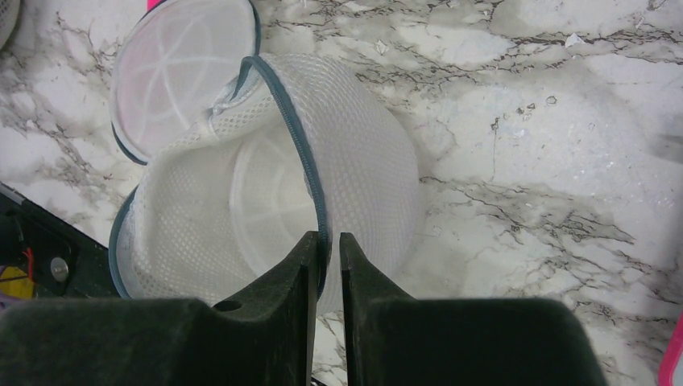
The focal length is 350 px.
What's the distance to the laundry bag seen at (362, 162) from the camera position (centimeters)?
roughly 16.8 cm

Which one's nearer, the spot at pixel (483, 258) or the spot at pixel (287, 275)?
the spot at pixel (287, 275)

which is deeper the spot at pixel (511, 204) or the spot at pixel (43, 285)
the spot at pixel (43, 285)

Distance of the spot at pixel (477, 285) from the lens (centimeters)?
roughly 24.8 cm

